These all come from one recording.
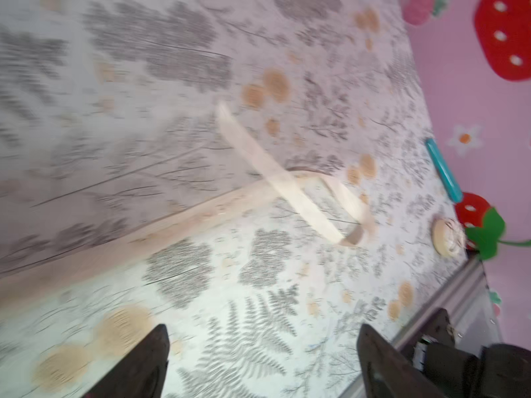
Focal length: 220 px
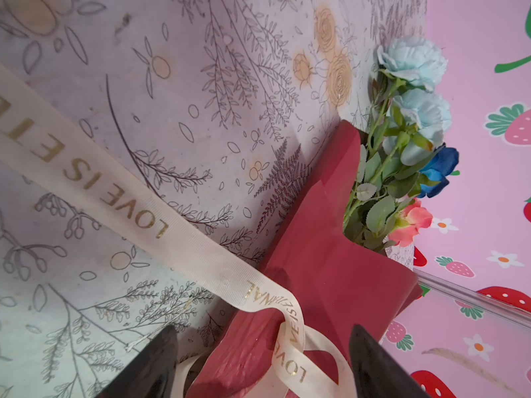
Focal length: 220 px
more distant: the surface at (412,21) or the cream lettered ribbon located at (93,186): The surface at (412,21)
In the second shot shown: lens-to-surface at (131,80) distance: 100 mm
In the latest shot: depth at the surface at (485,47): 336 mm
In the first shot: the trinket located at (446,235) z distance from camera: 393 mm
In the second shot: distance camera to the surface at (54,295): 95 mm
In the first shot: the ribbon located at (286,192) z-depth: 268 mm
